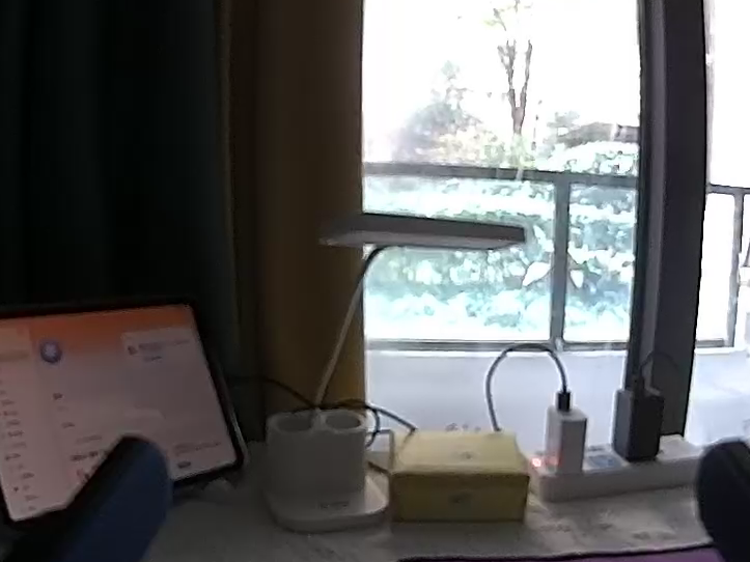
**From the camera's viewpoint, would 'go left of the white desk lamp at pixel x=318, y=483' be a good hint for finding the tablet at pixel x=59, y=381?
a. no
b. yes**
b. yes

**Would denying that the tablet at pixel x=59, y=381 is to the right of the white desk lamp at pixel x=318, y=483 be a mistake?
a. no
b. yes**
a. no

